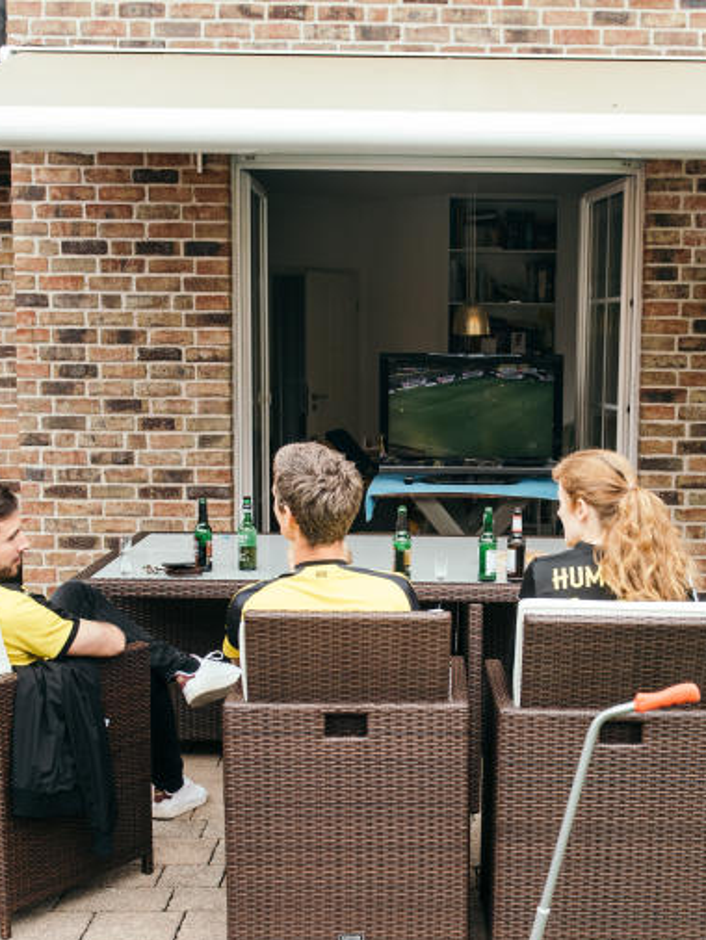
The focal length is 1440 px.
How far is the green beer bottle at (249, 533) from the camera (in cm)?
535.5
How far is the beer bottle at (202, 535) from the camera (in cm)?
522.3
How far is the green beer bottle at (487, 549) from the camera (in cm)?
509.0
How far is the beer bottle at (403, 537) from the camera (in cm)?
521.9
